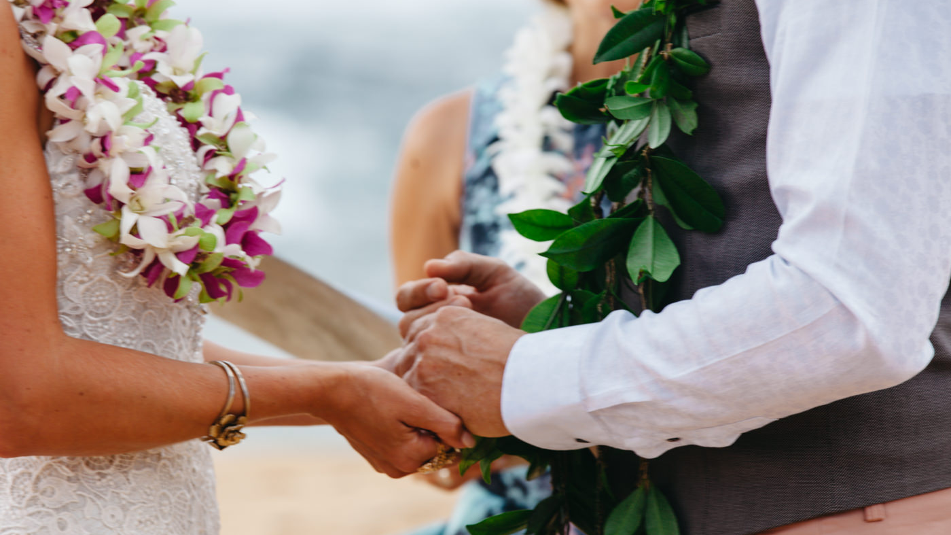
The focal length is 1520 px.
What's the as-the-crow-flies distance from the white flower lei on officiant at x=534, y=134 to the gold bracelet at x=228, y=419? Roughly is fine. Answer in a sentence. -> The distance is about 0.6 m.
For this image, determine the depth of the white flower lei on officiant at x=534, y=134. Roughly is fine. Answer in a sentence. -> I'd say 1.6 m.
